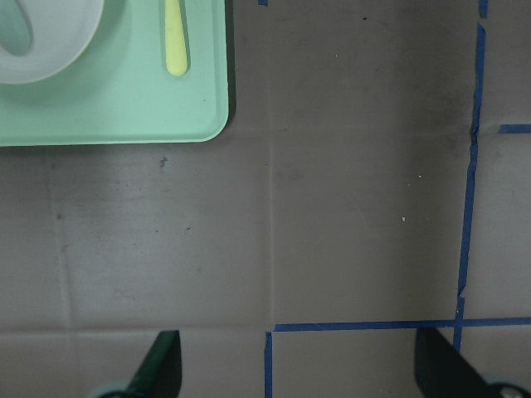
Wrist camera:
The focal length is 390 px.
tool tip to the spoon at pixel (15, 31), distance please
In centimeters, please. Roughly is fine.

44 cm

